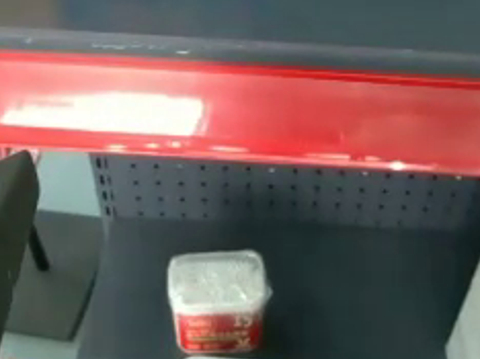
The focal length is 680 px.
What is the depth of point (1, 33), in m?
0.28
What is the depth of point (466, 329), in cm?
59.3
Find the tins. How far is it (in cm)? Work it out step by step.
Position in the image: (216, 304)
Edge pixels: (169, 302), (267, 302)
Size in pixels = 267 - 169 = 98 px
Actual size ~ 8.8 cm
Distance from the camera = focal length * actual size / size in pixels = 680 * 8.8 / 98 = 61.1 cm
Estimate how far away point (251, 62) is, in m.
0.28
